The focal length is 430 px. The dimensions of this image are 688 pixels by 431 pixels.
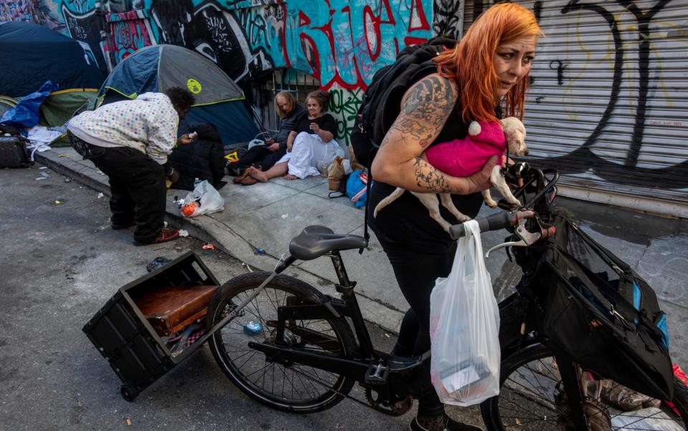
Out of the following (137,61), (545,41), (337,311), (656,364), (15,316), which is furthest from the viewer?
(137,61)

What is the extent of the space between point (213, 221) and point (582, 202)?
166 inches

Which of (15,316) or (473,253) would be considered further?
(15,316)

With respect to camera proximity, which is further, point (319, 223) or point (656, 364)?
point (319, 223)

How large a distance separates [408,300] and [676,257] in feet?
10.3

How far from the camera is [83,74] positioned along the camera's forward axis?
9.56 metres

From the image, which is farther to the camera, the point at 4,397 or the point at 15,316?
the point at 15,316

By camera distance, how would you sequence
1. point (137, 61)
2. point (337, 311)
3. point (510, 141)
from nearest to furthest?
point (510, 141) → point (337, 311) → point (137, 61)

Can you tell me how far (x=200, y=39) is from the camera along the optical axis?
8.36m

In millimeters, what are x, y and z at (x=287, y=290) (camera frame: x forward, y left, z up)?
(2186, 287, -378)

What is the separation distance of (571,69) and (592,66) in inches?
7.9

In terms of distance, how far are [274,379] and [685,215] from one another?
4450 millimetres

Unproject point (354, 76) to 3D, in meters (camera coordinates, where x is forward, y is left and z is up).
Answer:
(6.27, -0.15, 2.00)

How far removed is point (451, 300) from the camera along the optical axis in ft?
5.27

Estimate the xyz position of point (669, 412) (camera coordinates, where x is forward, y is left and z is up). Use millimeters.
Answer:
(1707, -1280, -775)

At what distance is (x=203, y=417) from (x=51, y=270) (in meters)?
2.49

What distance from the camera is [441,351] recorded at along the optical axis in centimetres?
165

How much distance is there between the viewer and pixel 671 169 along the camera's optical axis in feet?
14.6

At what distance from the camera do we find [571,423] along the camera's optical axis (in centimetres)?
188

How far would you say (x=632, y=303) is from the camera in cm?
151

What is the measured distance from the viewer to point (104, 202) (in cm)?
573

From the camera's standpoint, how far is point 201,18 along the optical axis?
8.16m

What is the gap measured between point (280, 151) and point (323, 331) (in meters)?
4.51
